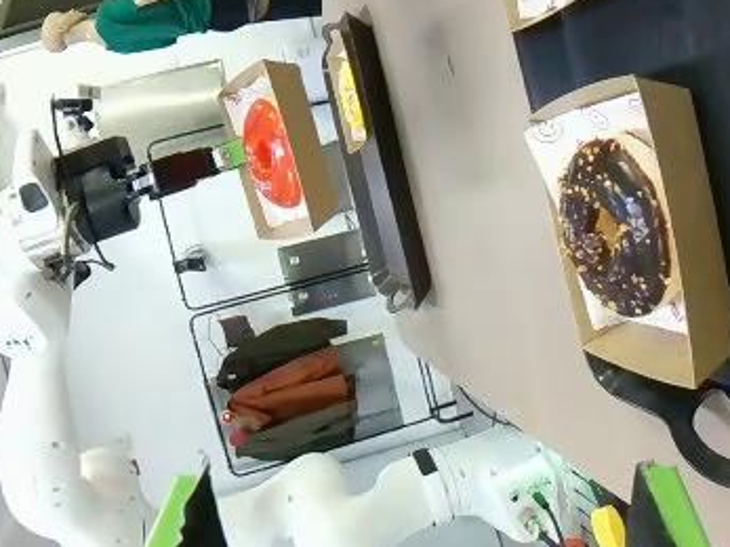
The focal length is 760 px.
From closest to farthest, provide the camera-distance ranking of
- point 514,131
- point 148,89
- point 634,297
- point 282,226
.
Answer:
point 634,297
point 514,131
point 282,226
point 148,89

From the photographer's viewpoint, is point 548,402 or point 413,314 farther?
point 413,314

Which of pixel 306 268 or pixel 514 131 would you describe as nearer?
pixel 514 131

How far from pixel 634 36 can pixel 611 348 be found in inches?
6.91

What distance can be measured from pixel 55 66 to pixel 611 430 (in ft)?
14.094

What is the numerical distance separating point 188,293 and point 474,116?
380.3 centimetres

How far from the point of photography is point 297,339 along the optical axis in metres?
4.262

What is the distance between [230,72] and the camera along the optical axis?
4.182 m

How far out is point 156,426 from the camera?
4.251 m

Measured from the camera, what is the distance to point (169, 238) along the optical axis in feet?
13.918

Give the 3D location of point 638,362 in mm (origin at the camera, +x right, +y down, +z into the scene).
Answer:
(145, 48, 387)

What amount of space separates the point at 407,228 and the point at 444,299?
10.3 centimetres

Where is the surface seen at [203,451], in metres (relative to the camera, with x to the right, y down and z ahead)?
(-0.946, 1.028, 4.299)

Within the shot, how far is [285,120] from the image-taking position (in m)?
0.582

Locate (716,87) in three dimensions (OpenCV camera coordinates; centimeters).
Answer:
(15.4, -8.2, 30.5)

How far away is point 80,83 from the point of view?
4.122m

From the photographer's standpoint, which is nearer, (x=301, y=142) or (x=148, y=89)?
(x=301, y=142)

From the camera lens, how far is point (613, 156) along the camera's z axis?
1.158ft

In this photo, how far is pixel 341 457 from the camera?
14.487 feet

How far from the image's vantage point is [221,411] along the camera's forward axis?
4237 mm

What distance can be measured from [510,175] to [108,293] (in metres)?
3.925

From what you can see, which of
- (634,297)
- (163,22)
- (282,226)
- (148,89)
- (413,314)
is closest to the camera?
(634,297)

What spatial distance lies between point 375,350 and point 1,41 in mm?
3018
